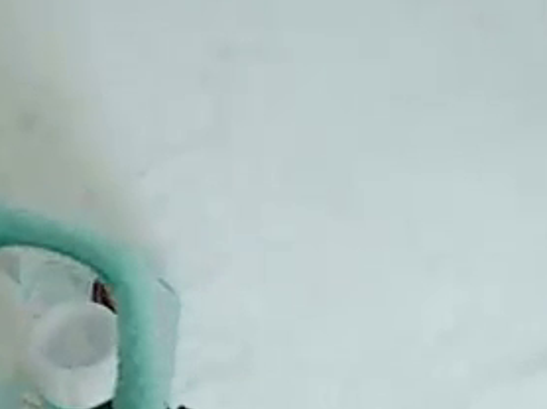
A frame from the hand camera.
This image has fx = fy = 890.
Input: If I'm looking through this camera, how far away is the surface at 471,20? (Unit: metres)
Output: 0.354 meters
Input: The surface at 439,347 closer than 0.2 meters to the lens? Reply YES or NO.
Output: NO
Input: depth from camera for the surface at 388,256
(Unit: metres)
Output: 0.331 meters
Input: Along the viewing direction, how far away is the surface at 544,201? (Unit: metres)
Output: 0.353 meters
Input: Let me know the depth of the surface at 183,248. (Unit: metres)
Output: 0.306 meters
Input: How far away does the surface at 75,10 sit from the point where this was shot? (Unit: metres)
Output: 0.310 meters
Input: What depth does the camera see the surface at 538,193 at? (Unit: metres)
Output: 0.352 meters
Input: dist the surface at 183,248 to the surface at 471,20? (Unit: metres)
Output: 0.141 meters
